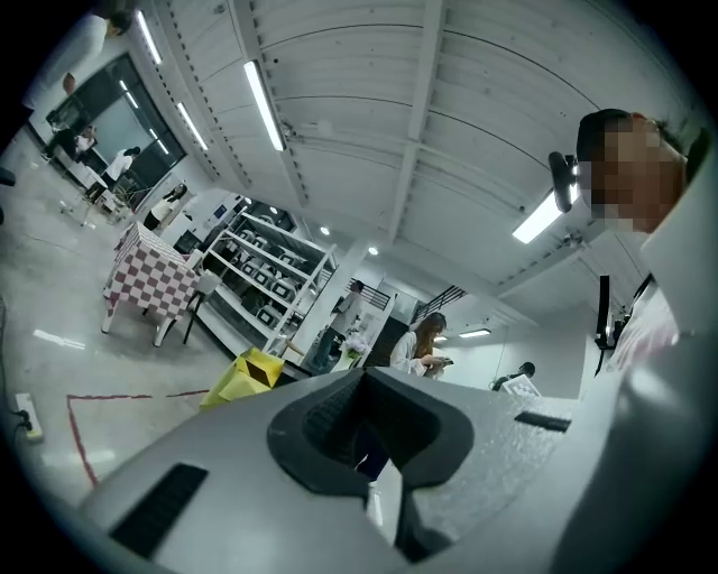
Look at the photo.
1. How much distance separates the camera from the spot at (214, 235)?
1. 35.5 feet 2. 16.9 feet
2.
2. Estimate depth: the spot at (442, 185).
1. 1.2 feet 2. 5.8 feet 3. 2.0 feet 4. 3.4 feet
2.
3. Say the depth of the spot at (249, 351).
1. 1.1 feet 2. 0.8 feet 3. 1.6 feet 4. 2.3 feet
4.
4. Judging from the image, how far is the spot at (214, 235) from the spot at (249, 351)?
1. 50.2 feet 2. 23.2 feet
2.
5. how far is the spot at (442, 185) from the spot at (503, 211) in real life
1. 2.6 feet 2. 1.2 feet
1.
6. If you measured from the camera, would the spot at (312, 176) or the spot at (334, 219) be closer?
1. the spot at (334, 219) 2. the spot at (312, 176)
2.
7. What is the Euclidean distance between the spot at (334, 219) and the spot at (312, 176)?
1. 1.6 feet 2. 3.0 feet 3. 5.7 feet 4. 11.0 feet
2.
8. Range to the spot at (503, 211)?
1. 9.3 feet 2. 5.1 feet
2.
